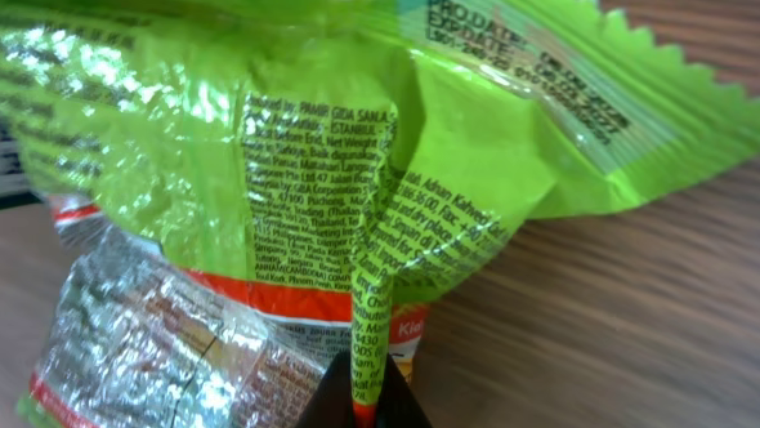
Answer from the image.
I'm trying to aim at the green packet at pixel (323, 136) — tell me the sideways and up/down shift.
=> left: 7 mm, up: 53 mm
